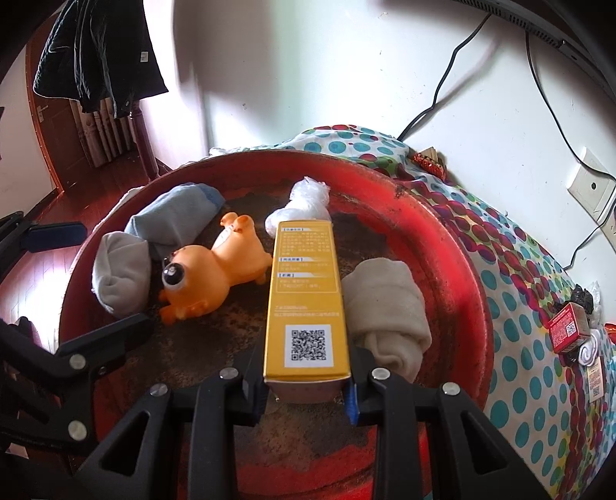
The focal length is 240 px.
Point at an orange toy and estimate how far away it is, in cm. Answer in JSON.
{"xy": [214, 275], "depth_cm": 13.1}
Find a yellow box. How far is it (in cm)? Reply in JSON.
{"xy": [306, 304], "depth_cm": 9.5}
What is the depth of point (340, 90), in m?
0.35
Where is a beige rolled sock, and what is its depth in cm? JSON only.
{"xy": [389, 308], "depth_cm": 11.6}
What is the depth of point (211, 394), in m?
0.06
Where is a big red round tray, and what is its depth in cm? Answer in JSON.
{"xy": [454, 246], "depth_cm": 16.6}
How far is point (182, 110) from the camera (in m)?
0.77
